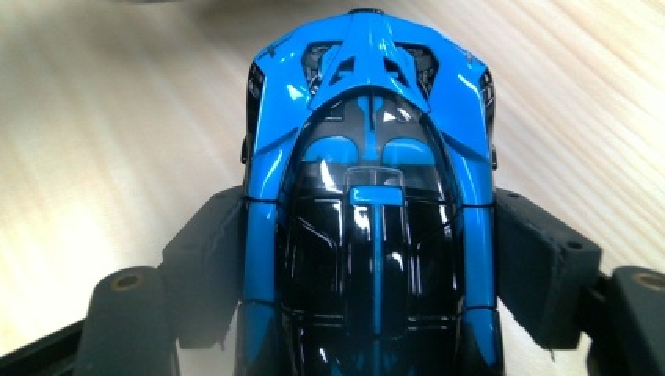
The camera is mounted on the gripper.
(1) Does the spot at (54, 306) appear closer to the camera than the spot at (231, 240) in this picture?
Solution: no
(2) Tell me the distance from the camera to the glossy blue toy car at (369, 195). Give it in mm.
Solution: Looks like 70 mm.
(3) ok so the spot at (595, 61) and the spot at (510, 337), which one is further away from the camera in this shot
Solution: The spot at (595, 61), by depth.
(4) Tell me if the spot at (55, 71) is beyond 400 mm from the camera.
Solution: no
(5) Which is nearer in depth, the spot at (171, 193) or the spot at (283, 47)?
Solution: The spot at (283, 47) is the nearer one.
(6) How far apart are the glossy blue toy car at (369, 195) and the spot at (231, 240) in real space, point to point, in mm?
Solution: 30 mm
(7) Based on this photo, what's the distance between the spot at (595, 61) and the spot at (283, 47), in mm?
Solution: Looks like 164 mm.
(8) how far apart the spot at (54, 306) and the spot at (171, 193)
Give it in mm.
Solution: Somewhere around 69 mm.
